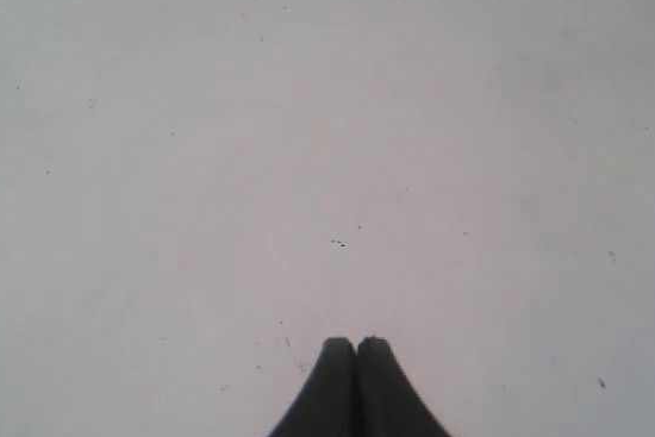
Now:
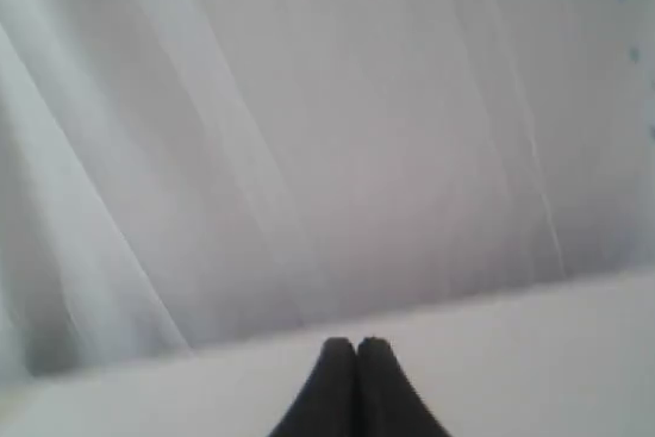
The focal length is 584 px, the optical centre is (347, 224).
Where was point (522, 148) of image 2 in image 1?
out of view
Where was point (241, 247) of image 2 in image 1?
out of view
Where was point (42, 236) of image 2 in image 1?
out of view
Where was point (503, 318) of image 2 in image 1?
out of view
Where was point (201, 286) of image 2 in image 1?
out of view
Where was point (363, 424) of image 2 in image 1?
on the gripper
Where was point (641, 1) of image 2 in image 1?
out of view
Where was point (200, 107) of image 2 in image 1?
out of view
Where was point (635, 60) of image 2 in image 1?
out of view
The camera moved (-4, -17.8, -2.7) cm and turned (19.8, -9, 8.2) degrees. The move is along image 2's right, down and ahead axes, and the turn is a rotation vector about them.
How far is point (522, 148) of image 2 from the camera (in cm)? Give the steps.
Match in image 1: out of view, so can't triangulate
Depth ≈ 70.9 cm
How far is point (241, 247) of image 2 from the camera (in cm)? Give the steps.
Match in image 1: out of view, so can't triangulate
Depth ≈ 81.2 cm
